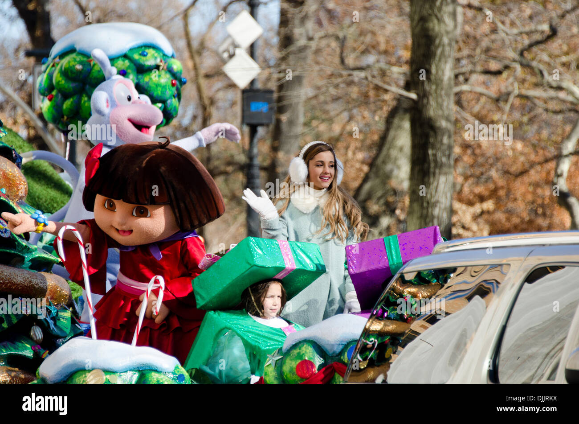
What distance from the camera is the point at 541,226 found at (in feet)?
52.7

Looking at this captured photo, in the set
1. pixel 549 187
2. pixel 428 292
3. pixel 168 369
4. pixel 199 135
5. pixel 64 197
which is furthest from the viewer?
pixel 549 187

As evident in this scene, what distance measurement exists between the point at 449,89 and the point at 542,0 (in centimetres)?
626

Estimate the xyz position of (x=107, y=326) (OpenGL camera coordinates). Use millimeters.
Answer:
(-1022, -641, -3605)

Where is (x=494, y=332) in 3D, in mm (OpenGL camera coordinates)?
(542, -318, -1699)

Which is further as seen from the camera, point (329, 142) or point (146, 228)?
point (329, 142)

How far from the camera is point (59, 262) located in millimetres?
4355

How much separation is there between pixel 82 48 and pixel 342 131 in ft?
32.9

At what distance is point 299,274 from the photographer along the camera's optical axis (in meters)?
3.38

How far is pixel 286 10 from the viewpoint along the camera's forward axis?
12.8m

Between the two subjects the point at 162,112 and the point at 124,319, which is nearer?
the point at 124,319

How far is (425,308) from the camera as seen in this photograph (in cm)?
202

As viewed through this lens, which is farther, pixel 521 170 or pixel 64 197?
pixel 521 170

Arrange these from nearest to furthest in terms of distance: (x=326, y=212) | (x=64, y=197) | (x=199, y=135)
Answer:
(x=326, y=212), (x=199, y=135), (x=64, y=197)

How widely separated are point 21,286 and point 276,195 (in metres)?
1.86

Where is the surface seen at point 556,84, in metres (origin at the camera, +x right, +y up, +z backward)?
(4.36, 2.09, -10.51)

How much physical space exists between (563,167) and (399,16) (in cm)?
506

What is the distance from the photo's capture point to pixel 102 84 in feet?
17.8

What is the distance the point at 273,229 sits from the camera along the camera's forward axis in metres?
4.18

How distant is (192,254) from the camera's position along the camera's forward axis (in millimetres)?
3658

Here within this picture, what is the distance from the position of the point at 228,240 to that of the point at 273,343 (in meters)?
16.0

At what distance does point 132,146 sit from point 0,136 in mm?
962

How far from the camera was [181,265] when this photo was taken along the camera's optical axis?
3.70 m
